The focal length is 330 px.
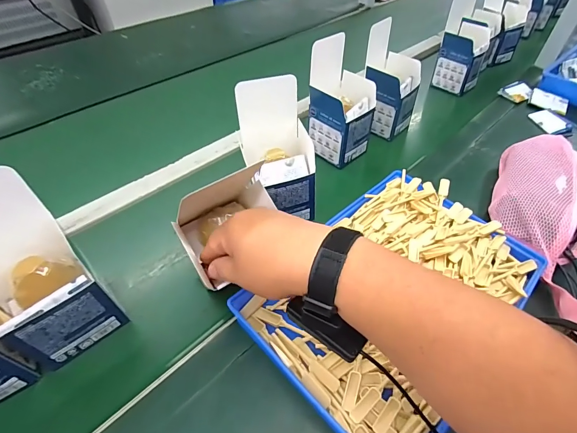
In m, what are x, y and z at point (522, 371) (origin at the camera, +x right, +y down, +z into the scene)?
(0.138, 0.091, 0.183)

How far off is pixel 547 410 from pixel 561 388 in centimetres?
1.5

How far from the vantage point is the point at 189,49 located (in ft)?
2.880

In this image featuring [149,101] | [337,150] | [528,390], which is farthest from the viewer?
[149,101]

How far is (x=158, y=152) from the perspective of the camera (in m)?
0.779

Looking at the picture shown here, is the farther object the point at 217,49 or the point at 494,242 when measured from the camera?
the point at 217,49

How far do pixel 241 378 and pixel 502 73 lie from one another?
105.4 cm

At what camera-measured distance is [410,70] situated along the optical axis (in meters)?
0.595

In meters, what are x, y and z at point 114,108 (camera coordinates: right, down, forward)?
(-0.349, -0.220, 0.713)

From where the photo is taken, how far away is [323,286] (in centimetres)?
23.5

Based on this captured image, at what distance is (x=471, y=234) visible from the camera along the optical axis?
1.334ft

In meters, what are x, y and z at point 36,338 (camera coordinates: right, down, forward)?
(-0.229, 0.112, 0.330)

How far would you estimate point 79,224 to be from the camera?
1.614 feet

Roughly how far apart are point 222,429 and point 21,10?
2.168m

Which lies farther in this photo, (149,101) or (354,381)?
(149,101)

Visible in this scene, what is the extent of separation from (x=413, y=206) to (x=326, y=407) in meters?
0.271

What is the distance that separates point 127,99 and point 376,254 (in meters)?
0.678

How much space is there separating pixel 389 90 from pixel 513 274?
1.171 feet

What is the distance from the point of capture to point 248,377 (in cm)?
34.8

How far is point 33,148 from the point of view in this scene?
0.654 metres

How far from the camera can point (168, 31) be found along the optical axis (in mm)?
922

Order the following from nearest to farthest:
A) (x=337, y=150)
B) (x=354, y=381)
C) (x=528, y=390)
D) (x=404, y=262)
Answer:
(x=528, y=390)
(x=404, y=262)
(x=354, y=381)
(x=337, y=150)

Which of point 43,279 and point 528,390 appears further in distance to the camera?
point 43,279
